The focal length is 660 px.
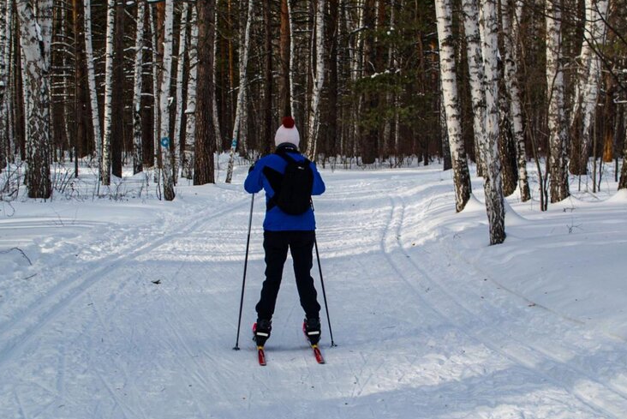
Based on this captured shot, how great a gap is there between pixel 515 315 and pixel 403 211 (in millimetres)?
9278

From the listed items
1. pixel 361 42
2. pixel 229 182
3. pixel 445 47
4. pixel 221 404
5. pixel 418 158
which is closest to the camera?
pixel 221 404

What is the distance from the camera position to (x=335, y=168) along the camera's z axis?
35187mm

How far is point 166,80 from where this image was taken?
1872cm

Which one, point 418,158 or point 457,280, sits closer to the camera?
point 457,280

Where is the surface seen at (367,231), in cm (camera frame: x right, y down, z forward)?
(107, 44, 1299)

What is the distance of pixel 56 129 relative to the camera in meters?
49.6

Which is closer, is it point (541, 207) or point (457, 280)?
point (457, 280)

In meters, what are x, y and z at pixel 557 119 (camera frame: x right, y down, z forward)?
(5.03, -1.86, 13.63)

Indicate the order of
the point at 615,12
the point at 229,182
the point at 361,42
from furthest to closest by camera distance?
the point at 361,42, the point at 229,182, the point at 615,12

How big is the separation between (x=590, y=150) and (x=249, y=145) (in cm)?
2807

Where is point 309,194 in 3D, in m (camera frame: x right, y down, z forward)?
(-0.03, -0.14, 6.17)

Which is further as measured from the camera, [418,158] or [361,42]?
[418,158]

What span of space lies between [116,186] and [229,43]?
23220 millimetres

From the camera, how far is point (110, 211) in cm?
1418

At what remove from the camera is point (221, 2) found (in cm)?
4005

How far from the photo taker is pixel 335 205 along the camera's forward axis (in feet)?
58.4

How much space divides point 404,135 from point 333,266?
36.8m

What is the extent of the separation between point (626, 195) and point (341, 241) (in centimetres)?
656

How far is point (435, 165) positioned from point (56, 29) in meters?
22.9

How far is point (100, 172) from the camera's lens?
67.5ft

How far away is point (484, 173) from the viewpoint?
10204mm

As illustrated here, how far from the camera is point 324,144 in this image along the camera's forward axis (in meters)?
38.2
